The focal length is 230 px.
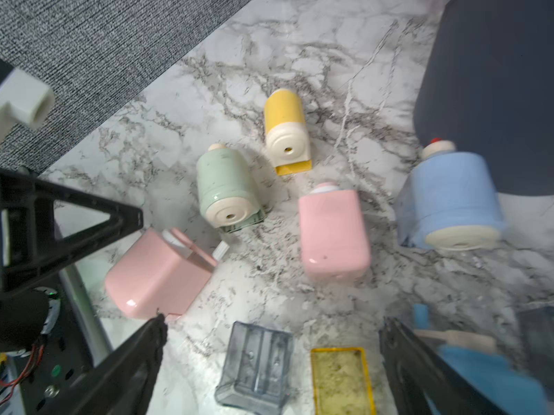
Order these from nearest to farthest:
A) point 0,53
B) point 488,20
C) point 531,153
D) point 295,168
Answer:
point 488,20
point 531,153
point 295,168
point 0,53

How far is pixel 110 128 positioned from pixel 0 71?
32.5cm

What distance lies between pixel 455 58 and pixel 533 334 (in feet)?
0.744

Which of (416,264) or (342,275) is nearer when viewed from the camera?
(342,275)

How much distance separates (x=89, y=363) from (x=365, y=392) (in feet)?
0.947

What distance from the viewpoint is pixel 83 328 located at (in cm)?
27.8

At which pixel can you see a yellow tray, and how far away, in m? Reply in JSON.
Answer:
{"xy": [341, 380], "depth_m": 0.212}

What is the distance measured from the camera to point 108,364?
69 mm

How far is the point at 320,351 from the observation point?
0.735 ft

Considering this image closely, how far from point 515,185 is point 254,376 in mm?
309

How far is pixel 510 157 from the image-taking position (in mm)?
208

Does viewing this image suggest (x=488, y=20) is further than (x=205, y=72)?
No

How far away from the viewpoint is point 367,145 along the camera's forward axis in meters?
0.312

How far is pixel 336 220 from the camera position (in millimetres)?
193

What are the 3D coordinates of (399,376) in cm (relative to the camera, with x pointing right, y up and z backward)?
(4.7, -6.0, -9.1)

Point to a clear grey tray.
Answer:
(254, 362)

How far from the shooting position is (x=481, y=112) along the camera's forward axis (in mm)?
199

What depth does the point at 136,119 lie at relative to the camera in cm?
43.4

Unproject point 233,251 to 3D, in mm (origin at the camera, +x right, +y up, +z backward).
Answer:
(-54, -50, -284)
